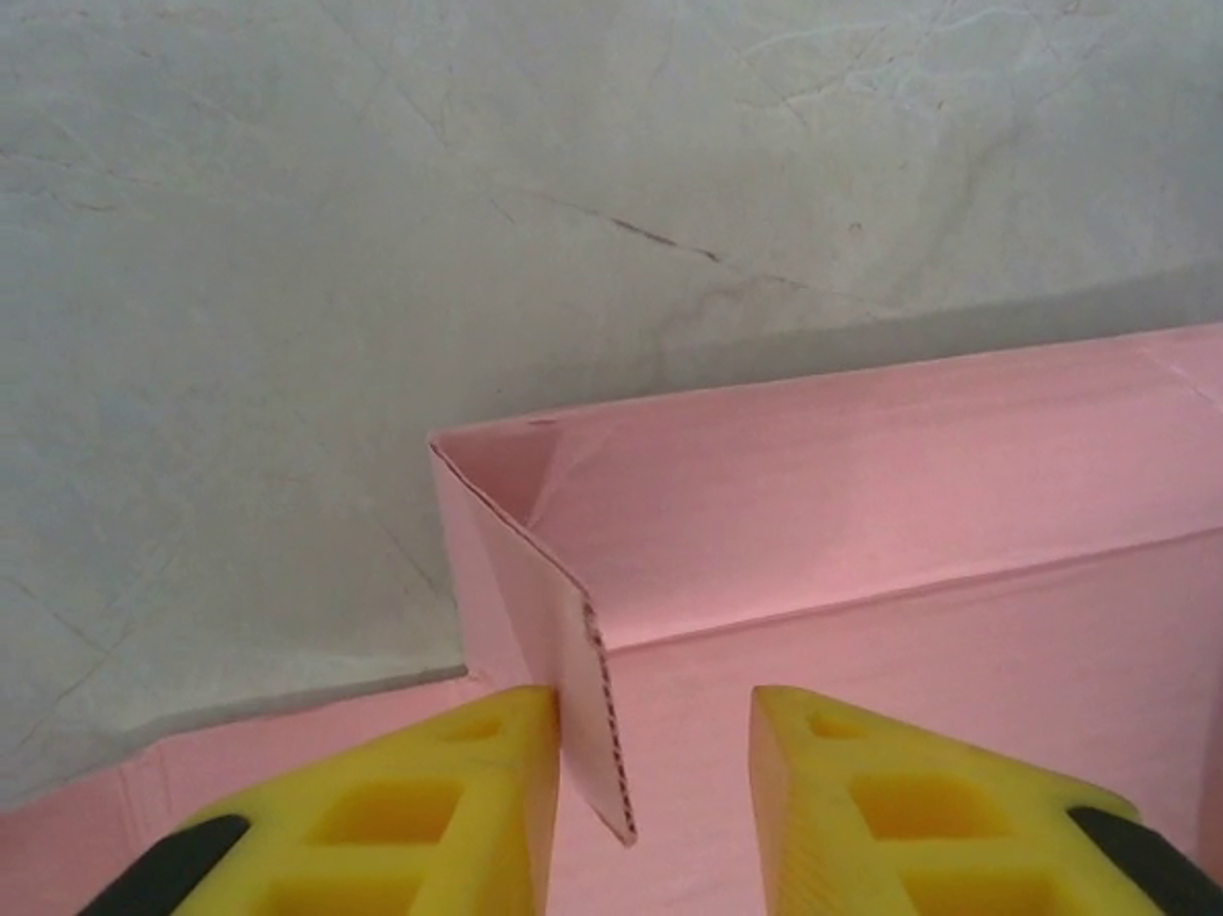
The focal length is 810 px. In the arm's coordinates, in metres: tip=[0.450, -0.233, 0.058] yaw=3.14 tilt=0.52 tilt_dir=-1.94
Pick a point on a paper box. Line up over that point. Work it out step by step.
Paper box: pixel (1040, 554)
Going straight down, the gripper lands at: (608, 655)
Gap right in the image ≈ 0.076 m
Gap up in the image ≈ 0.013 m
Image right, in the arm's axes = (cos(yaw), sin(yaw)) = (cos(3.14), sin(3.14)) = (-1.000, 0.002)
Image up, in the arm's axes = (-sin(yaw), cos(yaw)) = (-0.002, -1.000)
Move = gap right × image right + gap up × image up = 0.076 × (-1.000, 0.002) + 0.013 × (-0.002, -1.000) = (-0.076, -0.013) m
New position = tip + move = (0.450, -0.233) + (-0.076, -0.013) = (0.374, -0.246) m
Distance to move = √((-0.076)² + (-0.013)²) = 0.077 m
Lined up to begin with (within 0.02 m)? 0.077 ≥ 0.02, so no
